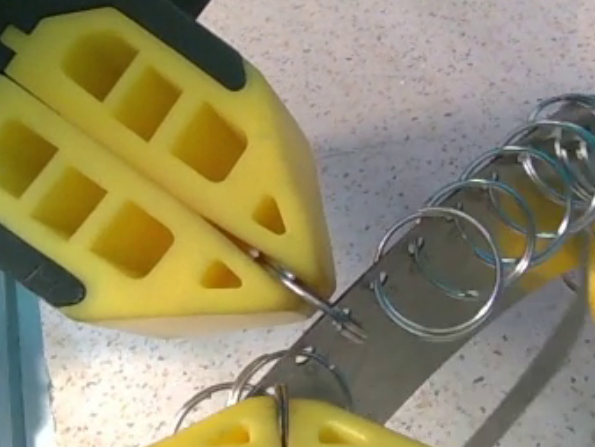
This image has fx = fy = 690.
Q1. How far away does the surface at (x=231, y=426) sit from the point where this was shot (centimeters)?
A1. 8.4cm.

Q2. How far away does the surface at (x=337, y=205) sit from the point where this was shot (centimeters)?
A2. 37.1cm.

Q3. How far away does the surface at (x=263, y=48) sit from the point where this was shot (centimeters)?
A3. 48.9cm.

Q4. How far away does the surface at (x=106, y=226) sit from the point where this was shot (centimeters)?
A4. 11.3cm.

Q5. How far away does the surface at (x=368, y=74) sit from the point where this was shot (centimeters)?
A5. 43.4cm.

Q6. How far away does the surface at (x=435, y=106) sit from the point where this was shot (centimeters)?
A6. 39.7cm.

